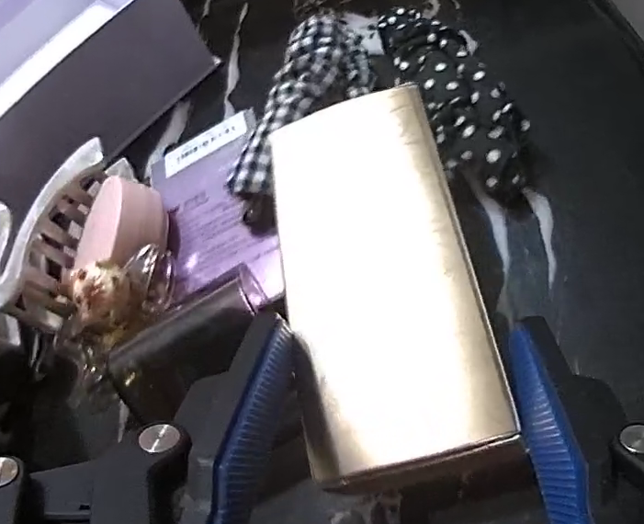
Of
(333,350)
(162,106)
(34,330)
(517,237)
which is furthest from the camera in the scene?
(162,106)

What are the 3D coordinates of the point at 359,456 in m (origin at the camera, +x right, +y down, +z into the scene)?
(0.007, 0.039, 0.109)

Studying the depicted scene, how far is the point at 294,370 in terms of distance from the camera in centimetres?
12.3

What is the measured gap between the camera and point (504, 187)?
16.9 centimetres

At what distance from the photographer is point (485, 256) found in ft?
0.55

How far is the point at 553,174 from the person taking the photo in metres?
0.17

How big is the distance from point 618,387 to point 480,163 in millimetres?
77

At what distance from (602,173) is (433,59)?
70 mm

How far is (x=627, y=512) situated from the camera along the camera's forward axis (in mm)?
64

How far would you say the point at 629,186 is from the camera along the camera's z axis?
0.16 m

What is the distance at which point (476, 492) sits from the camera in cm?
13.2

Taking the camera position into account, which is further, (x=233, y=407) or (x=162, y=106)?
(x=162, y=106)

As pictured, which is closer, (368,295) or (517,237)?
(368,295)

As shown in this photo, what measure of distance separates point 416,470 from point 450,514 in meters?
0.04

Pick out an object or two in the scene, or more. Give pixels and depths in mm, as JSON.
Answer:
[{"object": "gold box", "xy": [386, 279], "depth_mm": 126}]

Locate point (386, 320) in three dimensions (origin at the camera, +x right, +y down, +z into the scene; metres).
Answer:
(0.014, 0.013, 0.121)

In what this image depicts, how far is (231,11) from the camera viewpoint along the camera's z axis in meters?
0.31
